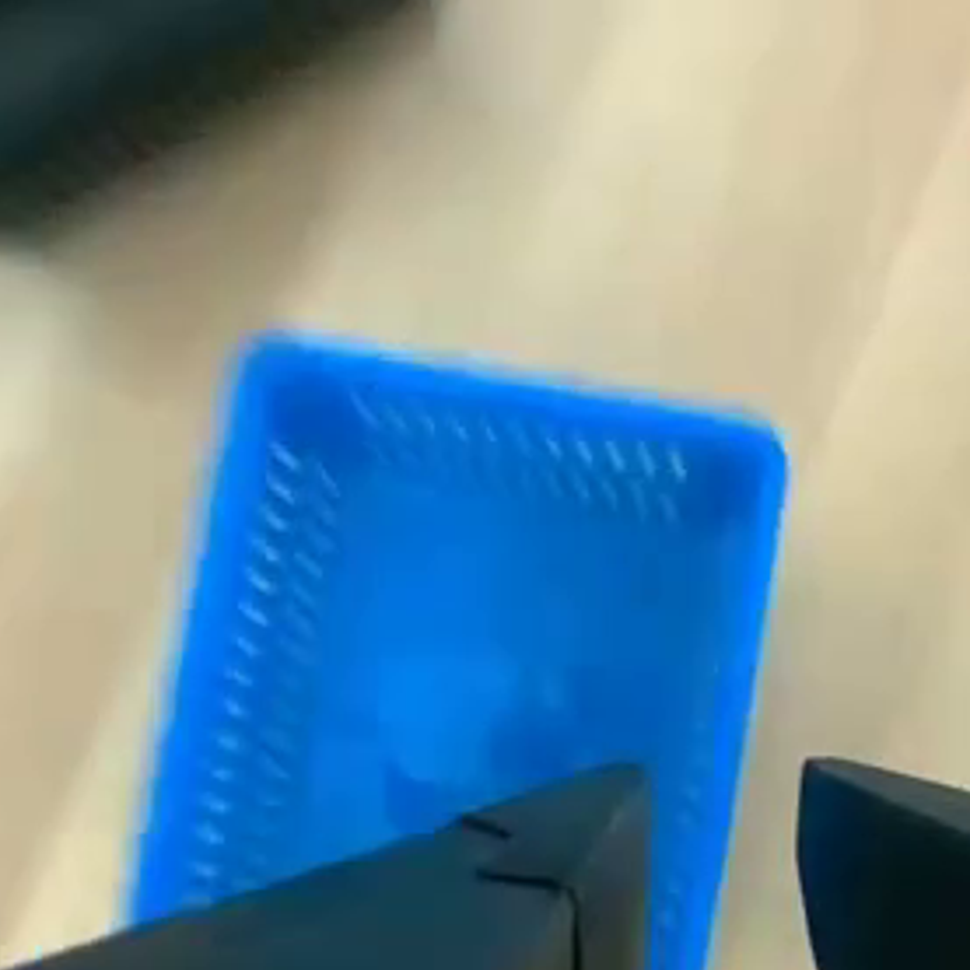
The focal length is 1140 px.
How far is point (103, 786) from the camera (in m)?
0.302
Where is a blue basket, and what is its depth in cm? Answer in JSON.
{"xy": [432, 698], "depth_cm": 30.5}
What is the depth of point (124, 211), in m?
0.313
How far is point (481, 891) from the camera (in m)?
0.064
